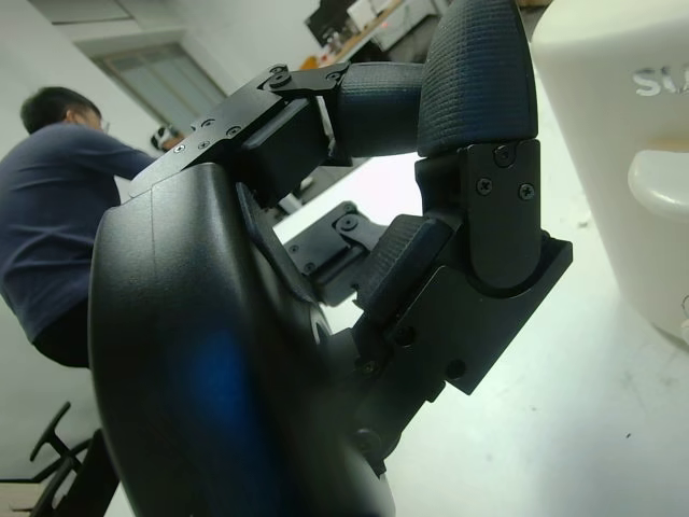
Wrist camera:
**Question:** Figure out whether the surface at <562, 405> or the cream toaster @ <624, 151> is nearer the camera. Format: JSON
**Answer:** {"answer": "cream toaster @ <624, 151>"}

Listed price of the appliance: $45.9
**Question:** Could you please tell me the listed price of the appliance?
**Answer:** The listed price of the appliance is $45.9.

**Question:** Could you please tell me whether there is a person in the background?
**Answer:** Yes, there is.

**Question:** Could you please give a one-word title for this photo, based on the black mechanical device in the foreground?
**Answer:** Gripper

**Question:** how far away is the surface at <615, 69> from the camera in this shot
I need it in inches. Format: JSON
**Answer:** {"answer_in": 4}

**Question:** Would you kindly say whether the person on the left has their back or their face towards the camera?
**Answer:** The person mostly has their back towards the camera.

